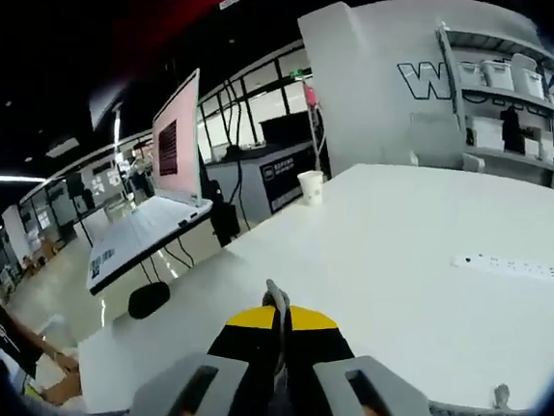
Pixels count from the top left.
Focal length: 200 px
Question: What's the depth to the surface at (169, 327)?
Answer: 0.284 meters

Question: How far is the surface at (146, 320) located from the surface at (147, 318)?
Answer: 0.008 meters

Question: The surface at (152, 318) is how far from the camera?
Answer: 0.298 meters

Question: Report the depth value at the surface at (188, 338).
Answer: 0.270 meters

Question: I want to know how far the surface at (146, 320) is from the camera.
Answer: 0.285 meters

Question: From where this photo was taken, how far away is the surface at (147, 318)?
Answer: 0.293 meters

